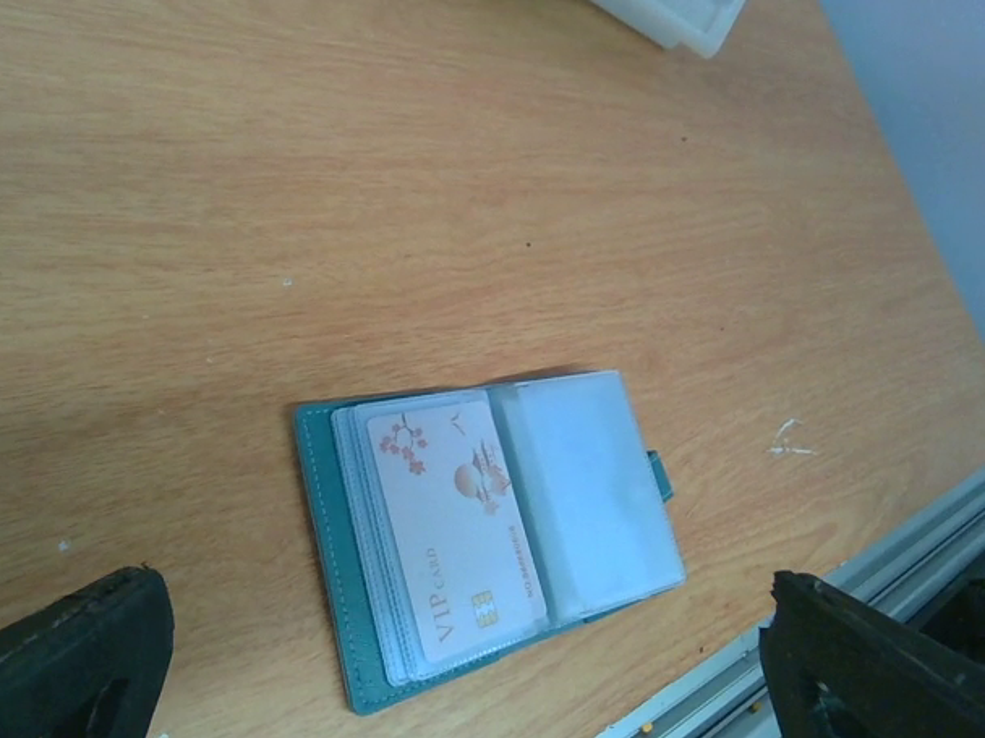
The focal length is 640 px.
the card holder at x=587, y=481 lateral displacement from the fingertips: 0.05 m right
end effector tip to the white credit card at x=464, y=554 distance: 0.13 m
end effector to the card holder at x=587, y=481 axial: 0.15 m
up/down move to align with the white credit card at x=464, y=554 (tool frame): 0.08 m down
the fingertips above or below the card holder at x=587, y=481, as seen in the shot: below
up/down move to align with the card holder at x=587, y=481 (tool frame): 0.08 m down
